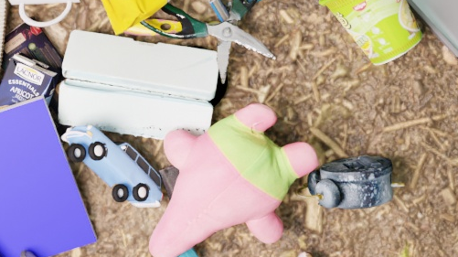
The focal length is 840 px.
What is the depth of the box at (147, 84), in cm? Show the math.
Edges: (62, 73), (216, 96)
Real size ≈ 19.9 cm
Size in pixels = sqrt((216 - 62)^2 + (96 - 73)^2) = 156 px
Depth = focal length * real size / size in pixels = 840 * 19.9 / 156 = 107.2 cm
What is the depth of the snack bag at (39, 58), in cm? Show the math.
Edges: (26, 23), (11, 105)
Real size ≈ 10.9 cm
Size in pixels = sqrt((26 - 11)^2 + (105 - 23)^2) = 83 px
Depth = focal length * real size / size in pixels = 840 * 10.9 / 83 = 110.3 cm
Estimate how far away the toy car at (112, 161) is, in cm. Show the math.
Edges: (73, 126), (159, 205)
Real size ≈ 14.7 cm
Size in pixels = sqrt((159 - 73)^2 + (205 - 126)^2) = 117 px
Depth = focal length * real size / size in pixels = 840 * 14.7 / 117 = 105.5 cm
